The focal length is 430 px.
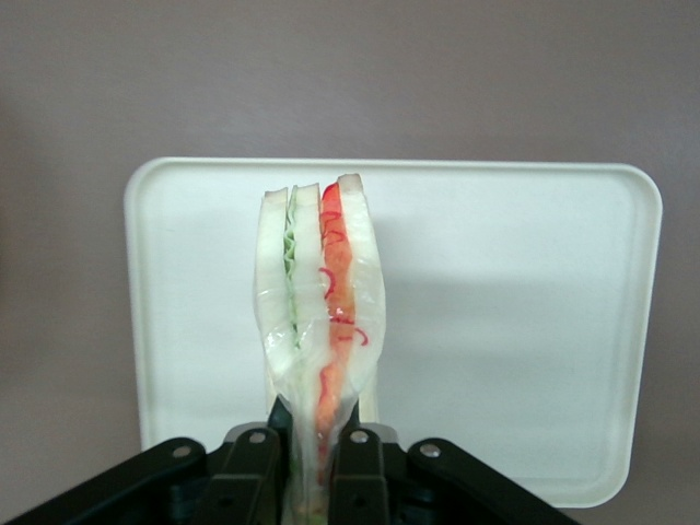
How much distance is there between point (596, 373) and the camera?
0.327m

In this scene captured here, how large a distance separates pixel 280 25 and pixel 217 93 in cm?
6.4

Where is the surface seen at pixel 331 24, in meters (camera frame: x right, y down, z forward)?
(-0.015, -0.168, 0.291)

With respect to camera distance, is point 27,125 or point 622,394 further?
point 622,394

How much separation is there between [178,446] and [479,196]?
0.850ft

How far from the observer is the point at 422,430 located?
33.2 centimetres

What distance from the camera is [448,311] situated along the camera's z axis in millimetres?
318

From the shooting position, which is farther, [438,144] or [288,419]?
[438,144]

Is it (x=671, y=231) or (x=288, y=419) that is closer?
(x=288, y=419)

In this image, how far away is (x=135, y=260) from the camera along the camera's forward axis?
315 millimetres

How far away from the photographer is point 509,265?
31.4 centimetres

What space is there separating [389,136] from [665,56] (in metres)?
0.198

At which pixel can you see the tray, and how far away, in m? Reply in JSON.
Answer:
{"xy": [525, 307], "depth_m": 0.319}

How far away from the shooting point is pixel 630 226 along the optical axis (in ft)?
1.016

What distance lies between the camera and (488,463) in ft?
1.107

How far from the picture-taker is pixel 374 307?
0.521 feet

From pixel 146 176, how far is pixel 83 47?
3.79 inches

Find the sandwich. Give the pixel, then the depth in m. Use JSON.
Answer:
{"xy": [317, 295], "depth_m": 0.160}

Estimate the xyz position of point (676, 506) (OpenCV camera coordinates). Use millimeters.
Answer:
(262, 193, 344)
